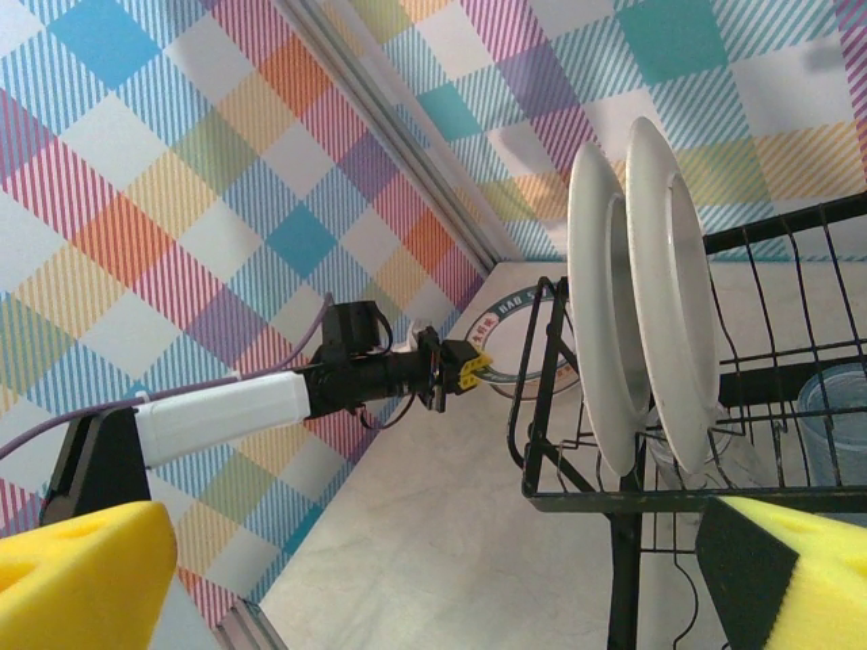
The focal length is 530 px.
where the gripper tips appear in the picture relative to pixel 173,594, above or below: Above.
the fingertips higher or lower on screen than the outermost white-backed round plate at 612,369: Lower.
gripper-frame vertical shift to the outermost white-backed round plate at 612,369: Down by 0.064 metres.
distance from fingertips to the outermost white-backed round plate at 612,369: 0.197 metres.
